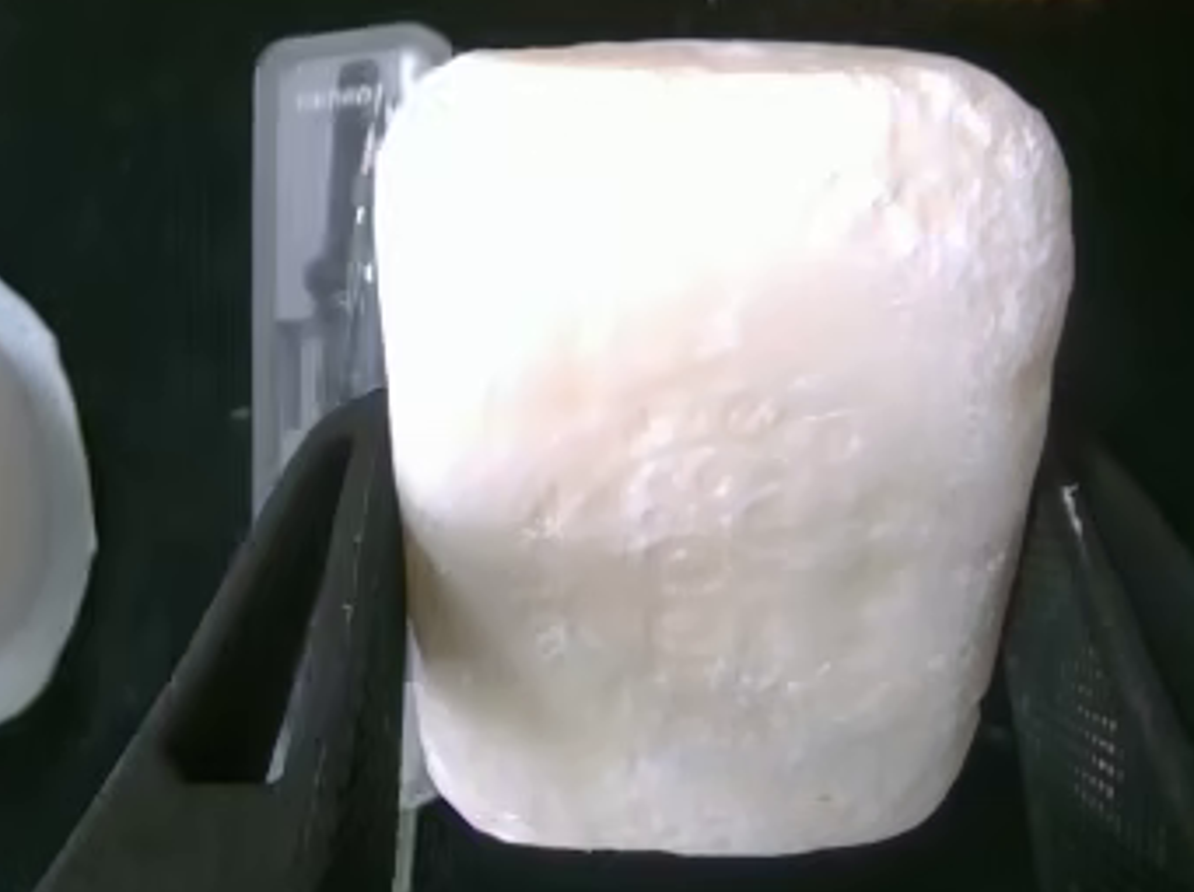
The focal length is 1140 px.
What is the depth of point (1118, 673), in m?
0.094
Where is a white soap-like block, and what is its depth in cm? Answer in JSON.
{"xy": [726, 239], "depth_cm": 9.8}
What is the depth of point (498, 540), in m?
0.112
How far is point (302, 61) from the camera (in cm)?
18.8
